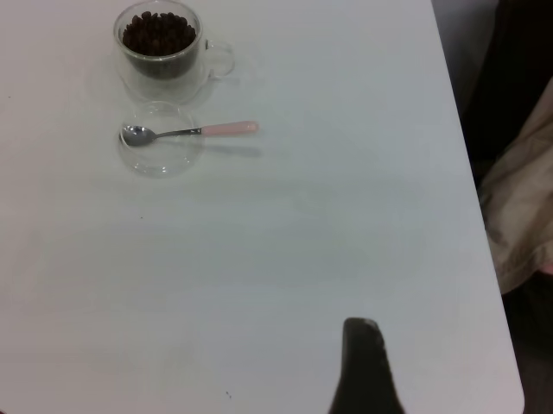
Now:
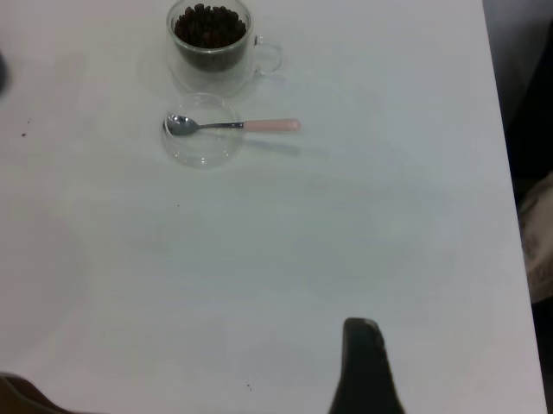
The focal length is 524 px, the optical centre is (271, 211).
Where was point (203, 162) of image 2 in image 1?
[164, 171]
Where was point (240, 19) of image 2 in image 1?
[189, 24]
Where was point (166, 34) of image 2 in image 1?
[114, 44]
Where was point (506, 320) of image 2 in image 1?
[475, 303]
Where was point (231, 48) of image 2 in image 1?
[182, 54]
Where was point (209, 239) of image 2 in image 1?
[175, 249]
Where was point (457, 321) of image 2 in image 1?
[428, 308]
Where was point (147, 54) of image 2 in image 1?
[97, 66]
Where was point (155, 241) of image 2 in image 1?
[119, 255]
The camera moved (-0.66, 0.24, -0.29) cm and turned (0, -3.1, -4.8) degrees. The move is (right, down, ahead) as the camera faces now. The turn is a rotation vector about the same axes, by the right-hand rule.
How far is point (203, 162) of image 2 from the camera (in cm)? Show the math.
In image 1: (164, 171)
Lens distortion: small
With the camera's turn undone = (164, 171) rotated by (0, 3.1, 4.8) degrees = (197, 164)
Parallax in x = 197 − 203 = -6 px, too small to triangulate
Depth by eye ≈ 54.8 cm
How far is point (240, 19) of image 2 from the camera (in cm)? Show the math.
In image 1: (189, 24)
Lens distortion: small
With the camera's turn undone = (189, 24) rotated by (0, 3.1, 4.8) degrees = (234, 20)
Parallax in x = 234 − 240 = -6 px, too small to triangulate
Depth by eye ≈ 56.0 cm
